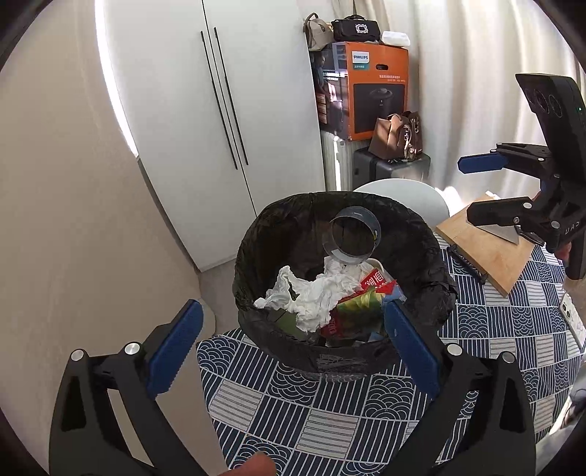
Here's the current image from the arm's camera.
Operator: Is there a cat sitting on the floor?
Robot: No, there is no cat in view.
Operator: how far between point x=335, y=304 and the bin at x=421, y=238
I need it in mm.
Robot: 134
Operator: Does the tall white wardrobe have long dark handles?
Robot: Yes, it does.
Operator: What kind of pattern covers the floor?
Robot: Dark blue and white geometric patchwork squares
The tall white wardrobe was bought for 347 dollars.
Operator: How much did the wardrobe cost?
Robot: The wardrobe cost 347 dollars.
